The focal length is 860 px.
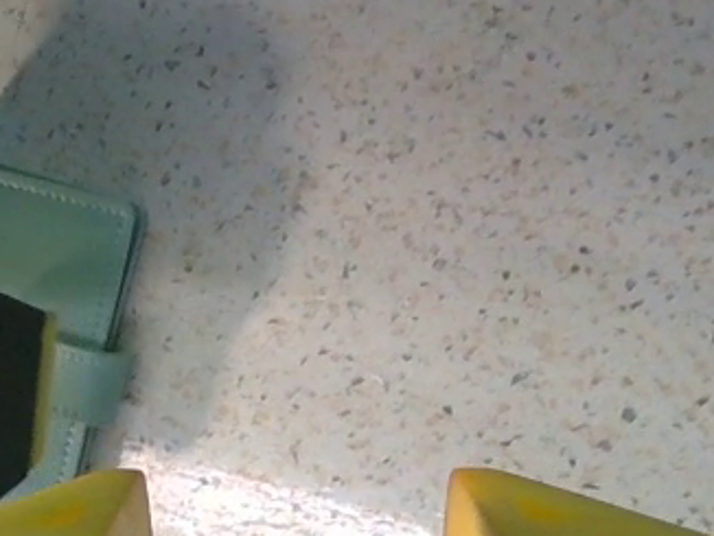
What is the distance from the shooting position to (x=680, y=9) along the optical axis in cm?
22.3

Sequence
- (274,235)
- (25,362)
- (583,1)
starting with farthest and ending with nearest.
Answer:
(274,235)
(583,1)
(25,362)

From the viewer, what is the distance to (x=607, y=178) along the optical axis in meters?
0.230

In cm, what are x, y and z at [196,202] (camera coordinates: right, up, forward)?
(-4.8, 2.0, 25.2)

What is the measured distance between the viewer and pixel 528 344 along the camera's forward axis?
237mm

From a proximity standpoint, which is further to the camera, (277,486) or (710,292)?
(277,486)

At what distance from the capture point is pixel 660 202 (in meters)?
0.228

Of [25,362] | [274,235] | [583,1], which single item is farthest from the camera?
[274,235]

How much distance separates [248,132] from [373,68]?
0.041 meters

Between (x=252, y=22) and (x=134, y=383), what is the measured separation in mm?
114

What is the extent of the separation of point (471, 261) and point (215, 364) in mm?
81

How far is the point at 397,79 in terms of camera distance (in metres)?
0.238

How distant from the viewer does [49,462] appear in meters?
0.250

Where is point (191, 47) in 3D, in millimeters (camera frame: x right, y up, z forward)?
(-49, 66, 248)

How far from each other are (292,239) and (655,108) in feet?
0.340

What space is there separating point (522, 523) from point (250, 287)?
0.178 m

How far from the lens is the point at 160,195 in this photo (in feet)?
0.832

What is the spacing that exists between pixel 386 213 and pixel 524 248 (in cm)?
3.8

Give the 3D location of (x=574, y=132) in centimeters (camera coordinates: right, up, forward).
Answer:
(5.7, 3.6, 23.0)

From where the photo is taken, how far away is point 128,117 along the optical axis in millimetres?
254

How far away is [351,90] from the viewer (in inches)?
9.47

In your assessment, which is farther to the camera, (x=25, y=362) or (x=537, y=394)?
(x=537, y=394)

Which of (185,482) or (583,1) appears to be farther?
(185,482)
